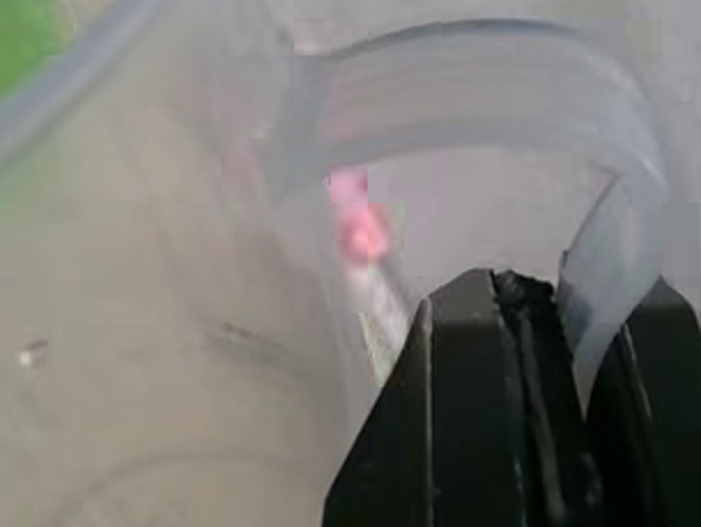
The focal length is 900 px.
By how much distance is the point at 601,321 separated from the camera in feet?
0.225

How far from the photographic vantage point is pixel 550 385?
0.068 m

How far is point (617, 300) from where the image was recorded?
6.7 centimetres

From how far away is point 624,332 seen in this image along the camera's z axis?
6.6 cm

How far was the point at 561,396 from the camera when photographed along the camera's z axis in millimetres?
67

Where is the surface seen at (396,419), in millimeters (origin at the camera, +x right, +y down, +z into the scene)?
(3, 11, 65)

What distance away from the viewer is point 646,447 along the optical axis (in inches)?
2.33

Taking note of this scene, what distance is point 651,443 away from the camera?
0.059m

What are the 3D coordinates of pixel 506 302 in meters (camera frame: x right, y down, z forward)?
(0.013, 0.003, 0.072)

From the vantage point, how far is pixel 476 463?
0.196 ft

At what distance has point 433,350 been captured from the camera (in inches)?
2.62
